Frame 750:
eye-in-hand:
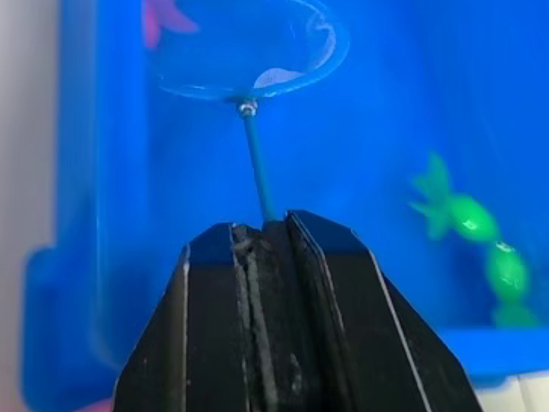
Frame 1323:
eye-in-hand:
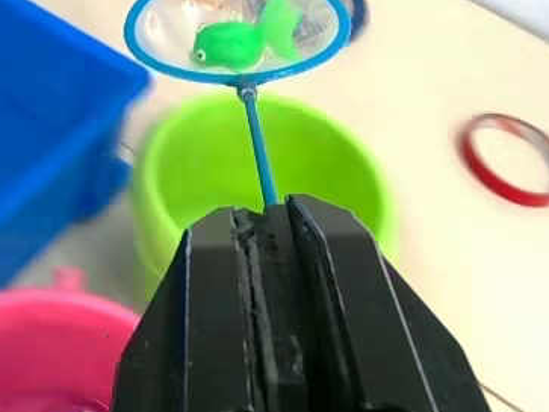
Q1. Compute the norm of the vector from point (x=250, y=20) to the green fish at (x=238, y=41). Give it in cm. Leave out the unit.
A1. 1.0

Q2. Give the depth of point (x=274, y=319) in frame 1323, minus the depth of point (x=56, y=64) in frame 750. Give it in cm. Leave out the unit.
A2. -13.3

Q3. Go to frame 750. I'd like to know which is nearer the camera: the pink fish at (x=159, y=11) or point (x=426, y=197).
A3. pink fish at (x=159, y=11)

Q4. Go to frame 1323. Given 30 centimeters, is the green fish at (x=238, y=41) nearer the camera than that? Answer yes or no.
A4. yes

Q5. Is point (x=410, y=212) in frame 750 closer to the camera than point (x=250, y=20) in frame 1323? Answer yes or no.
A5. no

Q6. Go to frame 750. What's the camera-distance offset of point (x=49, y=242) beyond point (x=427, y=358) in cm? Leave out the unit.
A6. 11.3

